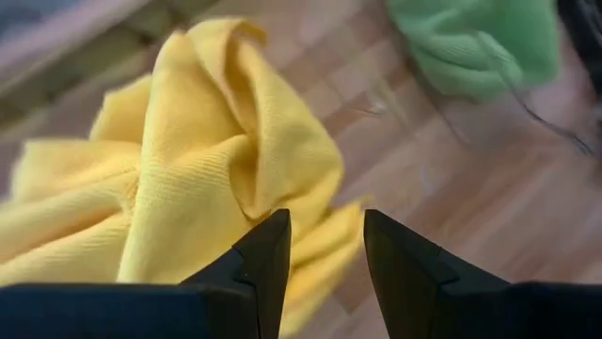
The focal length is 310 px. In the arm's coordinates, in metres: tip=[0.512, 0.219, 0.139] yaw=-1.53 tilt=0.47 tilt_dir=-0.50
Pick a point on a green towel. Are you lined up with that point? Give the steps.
Green towel: at (483, 41)
Spot straight below the gripper: (271, 205)
Offset right in the image: about 0.152 m
Offset up in the image: about 0.124 m
Image right, in the arm's axes = (cos(yaw), sin(yaw)) = (cos(-1.53), sin(-1.53)) = (0.041, -0.999)
Image up, in the arm's axes = (-sin(yaw), cos(yaw)) = (0.999, 0.041)
Move = offset right * image right + offset up * image up = 0.152 * (0.041, -0.999) + 0.124 * (0.999, 0.041) = (0.130, -0.147) m
Goal = tip + move = (0.512, 0.219) + (0.130, -0.147) = (0.642, 0.072) m
Distance to move = sqrt(0.130^2 + (-0.147)^2) = 0.196 m
Lined up (within 0.02 m)? 0.196 >= 0.02, so no
